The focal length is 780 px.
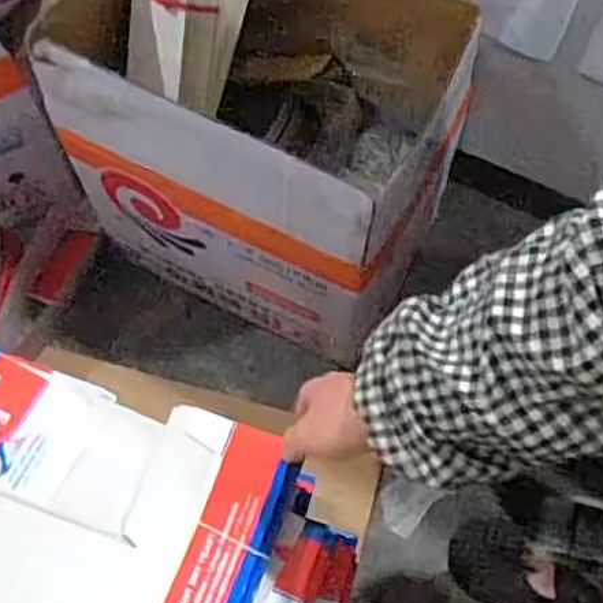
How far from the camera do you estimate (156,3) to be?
2.528 feet

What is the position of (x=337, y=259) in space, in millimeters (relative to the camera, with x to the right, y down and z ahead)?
(34, -41, 749)

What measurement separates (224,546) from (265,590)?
0.167 feet

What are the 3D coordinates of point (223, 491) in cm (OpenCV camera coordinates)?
(-6.0, 14.7, 61.6)

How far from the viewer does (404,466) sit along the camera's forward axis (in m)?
0.43

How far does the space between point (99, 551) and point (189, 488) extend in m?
0.08

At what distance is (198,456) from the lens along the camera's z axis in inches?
24.77

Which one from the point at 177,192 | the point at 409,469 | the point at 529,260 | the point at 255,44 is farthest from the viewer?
the point at 255,44

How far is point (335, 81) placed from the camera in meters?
0.88

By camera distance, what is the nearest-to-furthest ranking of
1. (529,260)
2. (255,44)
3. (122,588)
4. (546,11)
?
(529,260) → (122,588) → (546,11) → (255,44)

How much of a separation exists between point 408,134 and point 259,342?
33.8 cm

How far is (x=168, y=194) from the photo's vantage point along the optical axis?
31.41 inches

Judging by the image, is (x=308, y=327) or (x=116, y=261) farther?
(x=116, y=261)

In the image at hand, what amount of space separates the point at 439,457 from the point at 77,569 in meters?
0.33

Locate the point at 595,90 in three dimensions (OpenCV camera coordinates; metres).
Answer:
(0.293, -0.210, 0.755)

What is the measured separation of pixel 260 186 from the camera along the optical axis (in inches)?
27.80

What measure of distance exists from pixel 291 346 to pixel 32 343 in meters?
0.34

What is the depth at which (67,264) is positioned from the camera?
1.06 metres

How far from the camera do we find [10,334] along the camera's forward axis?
104.3cm

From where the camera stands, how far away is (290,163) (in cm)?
64.8

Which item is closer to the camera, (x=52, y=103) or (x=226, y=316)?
(x=52, y=103)

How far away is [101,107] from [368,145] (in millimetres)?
311

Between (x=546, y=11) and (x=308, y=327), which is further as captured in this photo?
(x=308, y=327)
